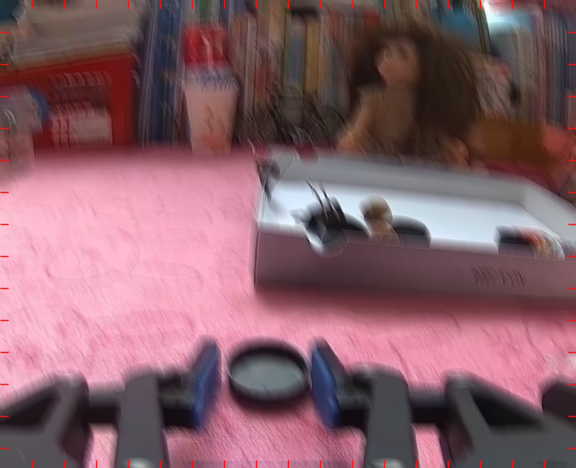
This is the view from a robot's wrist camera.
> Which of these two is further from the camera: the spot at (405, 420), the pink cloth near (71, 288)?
I'd go with the pink cloth near (71, 288).
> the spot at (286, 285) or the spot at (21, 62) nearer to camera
The spot at (286, 285) is the nearer one.
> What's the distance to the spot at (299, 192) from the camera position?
Its depth is about 41.4 cm.
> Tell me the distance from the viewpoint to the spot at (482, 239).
Around 34.3 cm.
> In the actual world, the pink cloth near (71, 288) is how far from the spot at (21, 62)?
Around 49.5 cm.
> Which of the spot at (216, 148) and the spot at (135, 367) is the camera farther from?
Farther: the spot at (216, 148)
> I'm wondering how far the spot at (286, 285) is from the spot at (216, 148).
Straight line: 38.5 cm.
